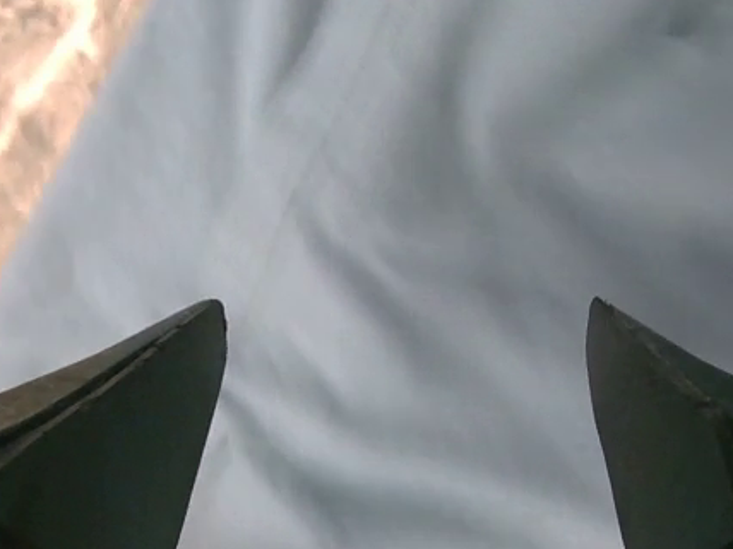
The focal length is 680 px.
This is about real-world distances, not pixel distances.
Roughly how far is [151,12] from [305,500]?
178 mm

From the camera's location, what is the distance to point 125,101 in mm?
226

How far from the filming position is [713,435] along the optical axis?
0.08 m

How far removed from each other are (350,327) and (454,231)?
0.05m

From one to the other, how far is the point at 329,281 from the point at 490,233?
0.06 metres

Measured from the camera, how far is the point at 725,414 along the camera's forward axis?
8.2 cm

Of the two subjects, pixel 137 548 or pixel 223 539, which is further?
pixel 223 539

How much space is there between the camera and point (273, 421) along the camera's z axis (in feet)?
0.82

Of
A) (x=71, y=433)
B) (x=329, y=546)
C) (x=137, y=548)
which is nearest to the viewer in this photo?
(x=71, y=433)

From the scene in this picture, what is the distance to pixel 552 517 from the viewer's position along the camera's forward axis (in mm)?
226

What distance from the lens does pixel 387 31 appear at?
18.9 cm

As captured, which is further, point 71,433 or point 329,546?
point 329,546

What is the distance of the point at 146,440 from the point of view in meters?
0.11

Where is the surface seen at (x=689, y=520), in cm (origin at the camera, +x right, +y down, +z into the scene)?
(4.3, 3.3, 8.8)

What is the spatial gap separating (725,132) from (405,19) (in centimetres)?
9.2

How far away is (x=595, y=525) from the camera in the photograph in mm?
222

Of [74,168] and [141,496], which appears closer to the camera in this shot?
[141,496]

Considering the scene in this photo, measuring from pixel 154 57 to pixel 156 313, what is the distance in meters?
0.09

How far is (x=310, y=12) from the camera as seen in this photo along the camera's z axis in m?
0.19

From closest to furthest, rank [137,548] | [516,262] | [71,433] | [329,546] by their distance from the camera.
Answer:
[71,433], [137,548], [516,262], [329,546]

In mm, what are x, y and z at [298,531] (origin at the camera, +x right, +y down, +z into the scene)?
(-25, 98, 266)

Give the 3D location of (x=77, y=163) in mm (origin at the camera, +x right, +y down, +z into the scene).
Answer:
(-100, -39, 241)

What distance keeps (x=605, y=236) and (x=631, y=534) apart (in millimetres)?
95
